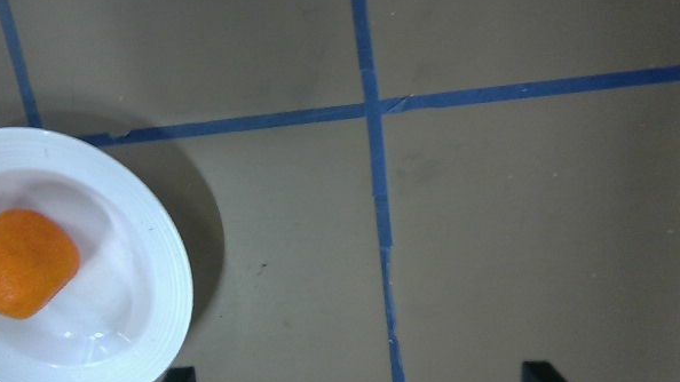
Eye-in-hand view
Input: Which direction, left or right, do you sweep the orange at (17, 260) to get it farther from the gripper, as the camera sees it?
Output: left
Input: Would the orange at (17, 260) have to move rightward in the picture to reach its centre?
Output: yes
